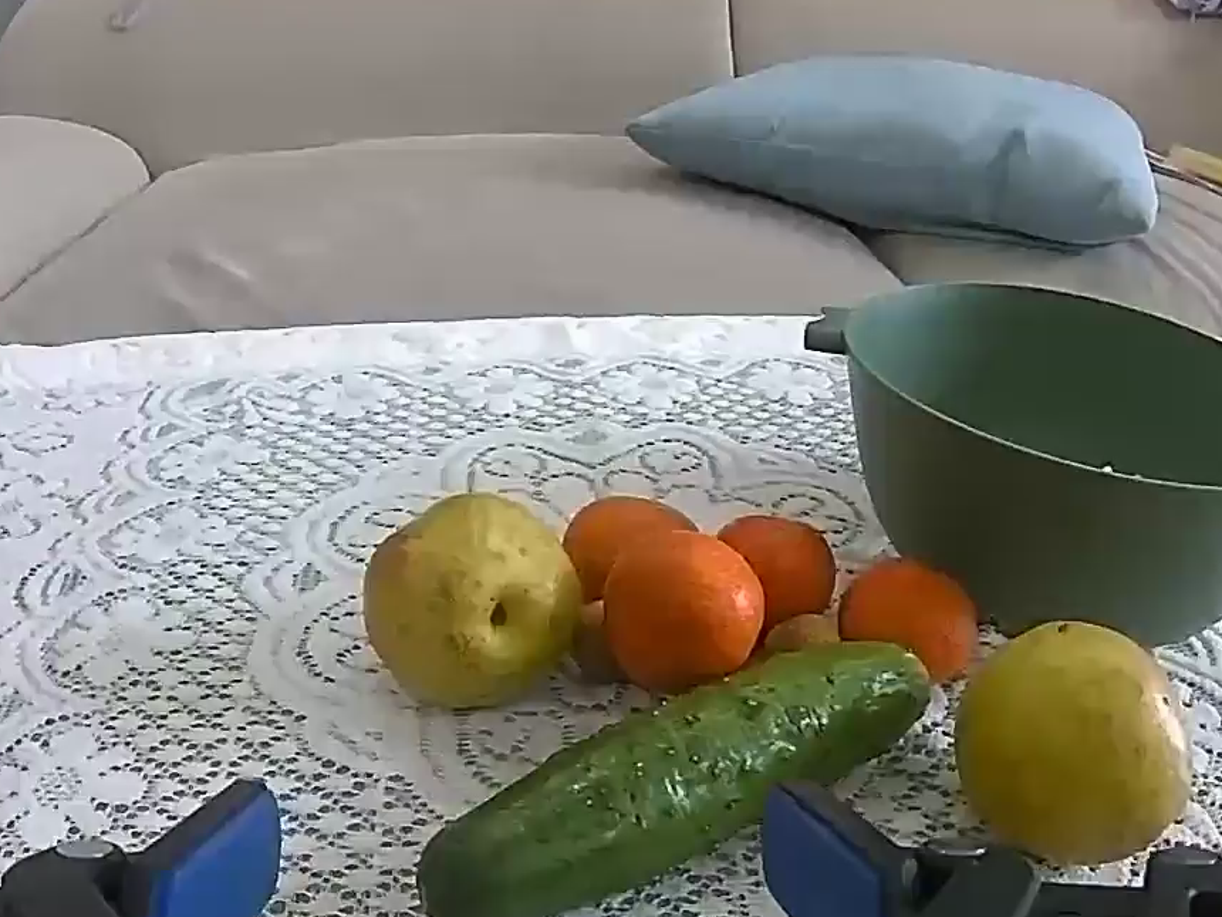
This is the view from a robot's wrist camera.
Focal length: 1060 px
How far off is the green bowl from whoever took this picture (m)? 0.412
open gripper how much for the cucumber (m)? 0.038
